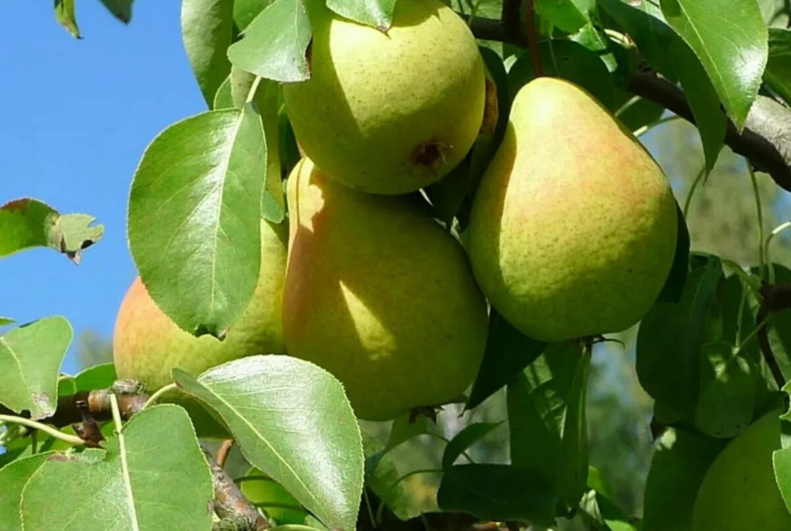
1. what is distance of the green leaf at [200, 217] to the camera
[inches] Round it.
Roughly 23 inches
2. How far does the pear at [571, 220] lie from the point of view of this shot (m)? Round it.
Roughly 0.59 metres
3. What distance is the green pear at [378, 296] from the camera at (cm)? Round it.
Roughly 62 centimetres
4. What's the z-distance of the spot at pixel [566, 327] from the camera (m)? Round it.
Roughly 0.61 metres
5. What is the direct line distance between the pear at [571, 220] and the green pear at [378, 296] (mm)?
Roughly 72 millimetres
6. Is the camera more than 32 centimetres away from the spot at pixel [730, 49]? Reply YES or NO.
YES
